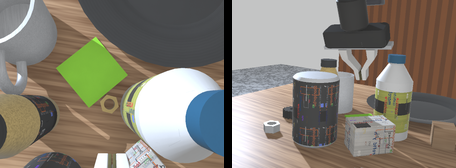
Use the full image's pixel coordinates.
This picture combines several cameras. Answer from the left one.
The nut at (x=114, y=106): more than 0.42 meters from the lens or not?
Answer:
No
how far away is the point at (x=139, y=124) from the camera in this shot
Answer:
0.124 meters
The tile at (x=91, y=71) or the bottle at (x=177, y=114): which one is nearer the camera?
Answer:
The bottle
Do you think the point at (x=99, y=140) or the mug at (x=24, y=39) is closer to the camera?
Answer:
The mug at (x=24, y=39)
